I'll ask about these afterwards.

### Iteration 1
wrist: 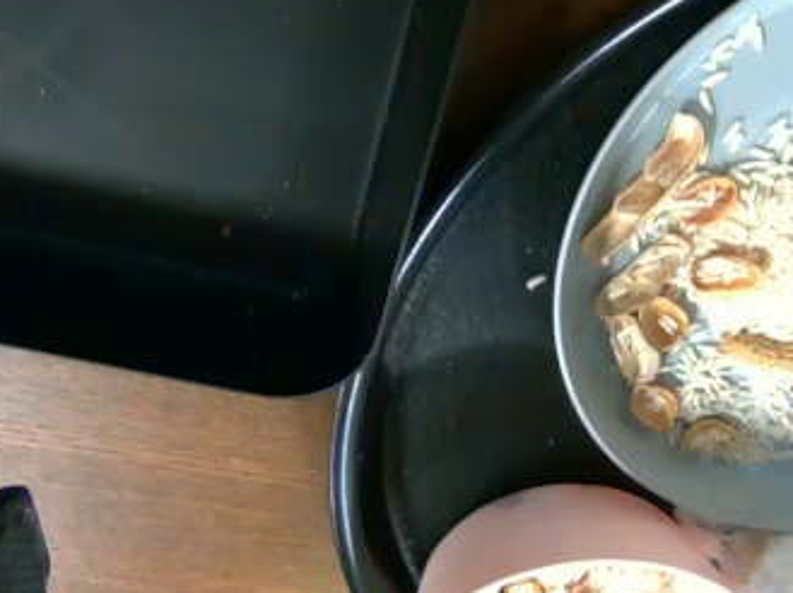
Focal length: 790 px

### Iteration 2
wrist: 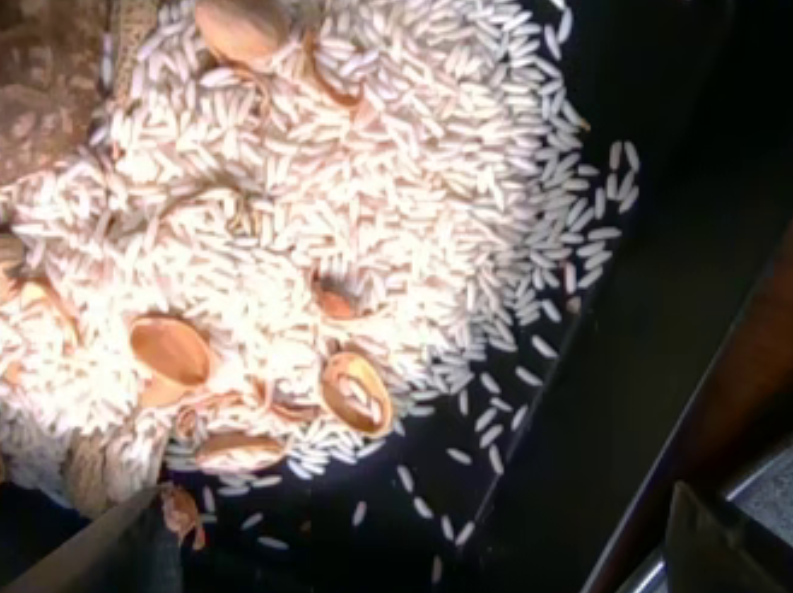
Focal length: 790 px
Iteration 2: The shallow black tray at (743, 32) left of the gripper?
no
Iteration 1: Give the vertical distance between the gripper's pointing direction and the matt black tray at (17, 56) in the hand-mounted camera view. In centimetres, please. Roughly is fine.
up by 3
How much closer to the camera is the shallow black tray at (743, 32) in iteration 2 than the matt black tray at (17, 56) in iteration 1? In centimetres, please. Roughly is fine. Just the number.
5
